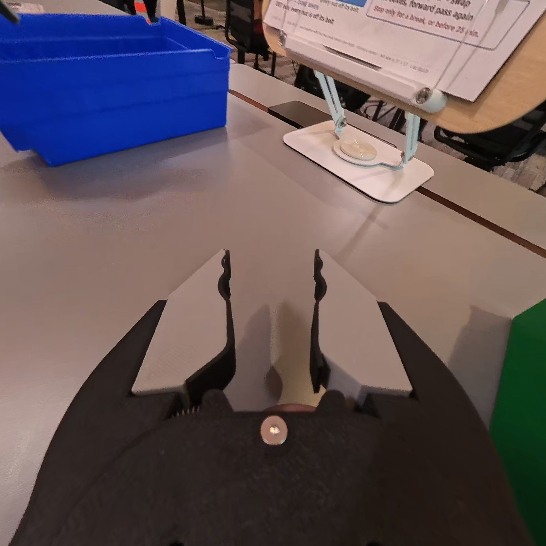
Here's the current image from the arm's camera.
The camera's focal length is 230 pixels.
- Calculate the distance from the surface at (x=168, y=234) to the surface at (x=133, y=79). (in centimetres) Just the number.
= 20.2
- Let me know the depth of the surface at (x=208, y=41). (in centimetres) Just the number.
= 34.9
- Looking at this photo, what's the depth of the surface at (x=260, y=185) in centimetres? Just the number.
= 31.4
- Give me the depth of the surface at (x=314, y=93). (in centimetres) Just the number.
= 206.6
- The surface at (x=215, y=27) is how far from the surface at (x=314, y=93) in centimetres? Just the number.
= 389.8
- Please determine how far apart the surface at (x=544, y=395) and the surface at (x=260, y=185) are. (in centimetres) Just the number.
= 31.8
